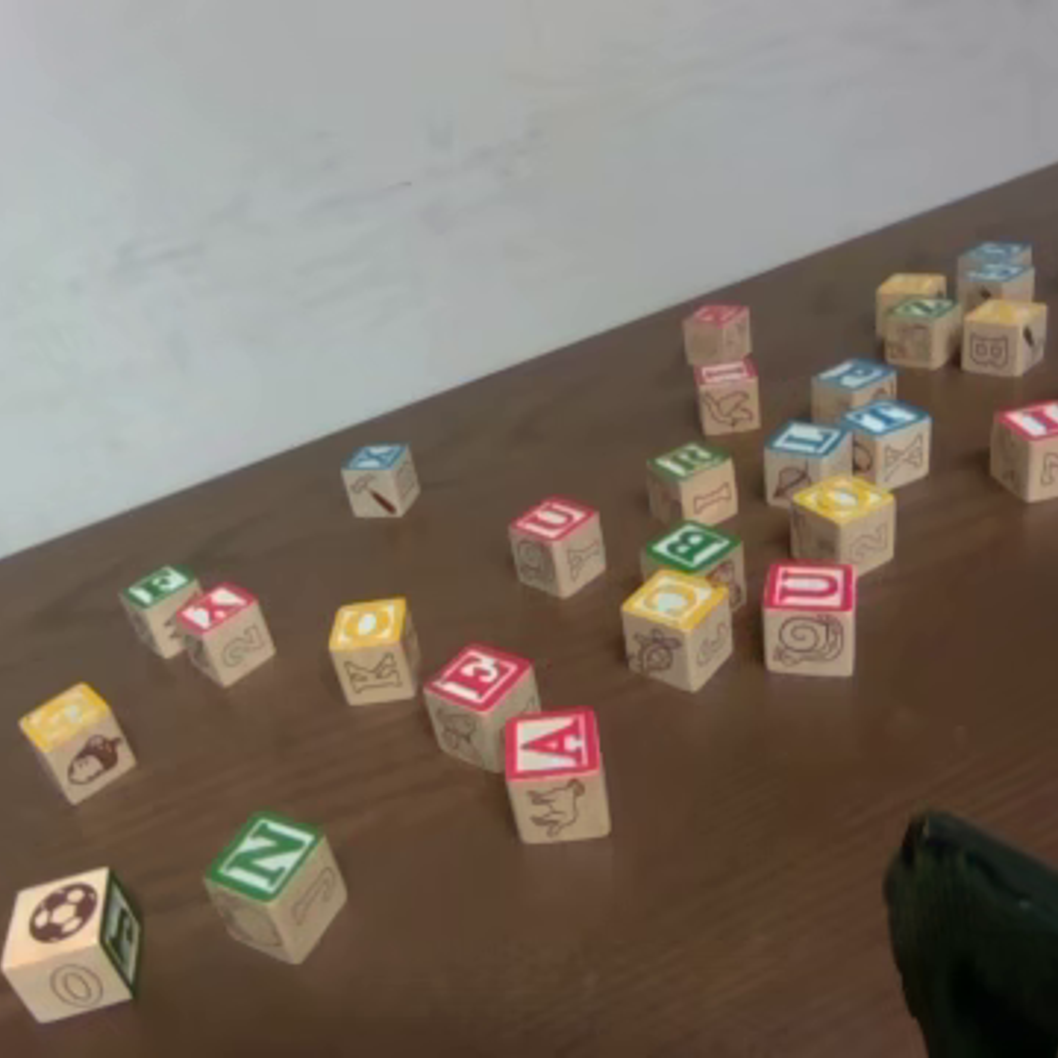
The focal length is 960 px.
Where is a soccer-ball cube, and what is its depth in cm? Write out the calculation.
Location: (72, 941)
Opposite edges: (0, 967), (138, 927)
Span in the image = sqrt((138 - 0)**2 + (967 - 927)**2) = 144 px
Physical span ~ 4.2 cm
Depth = focal length * physical span / span in the image = 960 * 4.2 / 144 = 28.0 cm
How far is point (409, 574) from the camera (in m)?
0.470
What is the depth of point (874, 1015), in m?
0.241
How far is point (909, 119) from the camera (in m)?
0.722
